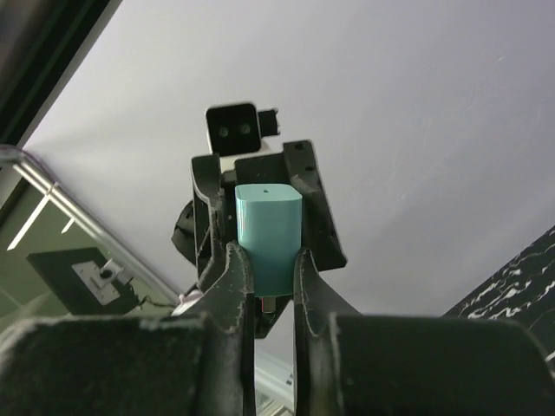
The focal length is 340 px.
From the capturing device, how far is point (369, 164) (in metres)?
0.693

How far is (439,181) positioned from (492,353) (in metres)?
0.719

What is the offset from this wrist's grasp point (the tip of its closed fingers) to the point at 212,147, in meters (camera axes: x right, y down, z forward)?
(-0.054, -0.071, 0.127)

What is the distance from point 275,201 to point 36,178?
2.811 feet

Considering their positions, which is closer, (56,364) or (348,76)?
(56,364)

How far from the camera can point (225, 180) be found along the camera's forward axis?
24.8 centimetres

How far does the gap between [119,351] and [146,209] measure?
0.811 metres

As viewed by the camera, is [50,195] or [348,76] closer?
[348,76]

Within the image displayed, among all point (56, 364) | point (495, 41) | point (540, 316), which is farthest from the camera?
point (495, 41)

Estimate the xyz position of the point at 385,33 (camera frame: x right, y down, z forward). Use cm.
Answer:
(19.7, -33.6, 63.3)

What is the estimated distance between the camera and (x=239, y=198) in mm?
135

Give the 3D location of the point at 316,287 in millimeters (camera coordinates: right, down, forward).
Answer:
(10, 22, 98)

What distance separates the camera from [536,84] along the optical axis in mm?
617

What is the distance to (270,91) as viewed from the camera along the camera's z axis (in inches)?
27.05

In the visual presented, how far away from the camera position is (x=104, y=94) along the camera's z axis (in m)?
0.737

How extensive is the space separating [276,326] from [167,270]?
291 millimetres

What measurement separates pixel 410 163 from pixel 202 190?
1.859 ft

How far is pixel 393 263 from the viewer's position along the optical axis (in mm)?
732

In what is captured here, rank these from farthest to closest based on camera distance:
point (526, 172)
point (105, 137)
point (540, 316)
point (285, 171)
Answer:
point (105, 137) → point (526, 172) → point (540, 316) → point (285, 171)

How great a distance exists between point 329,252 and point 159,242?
69.7 centimetres

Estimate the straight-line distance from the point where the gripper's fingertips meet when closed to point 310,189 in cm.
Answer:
4.4

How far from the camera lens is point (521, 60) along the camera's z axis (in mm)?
611

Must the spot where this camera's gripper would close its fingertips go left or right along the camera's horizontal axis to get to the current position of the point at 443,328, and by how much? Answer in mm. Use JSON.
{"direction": "right", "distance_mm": 18}

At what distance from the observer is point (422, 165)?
67.7 centimetres

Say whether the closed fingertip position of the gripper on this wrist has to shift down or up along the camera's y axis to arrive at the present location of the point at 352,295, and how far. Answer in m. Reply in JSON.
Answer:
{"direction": "down", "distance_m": 0.170}

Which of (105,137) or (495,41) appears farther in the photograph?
(105,137)

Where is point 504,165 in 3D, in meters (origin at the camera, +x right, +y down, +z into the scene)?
(0.435, -0.091, 0.655)
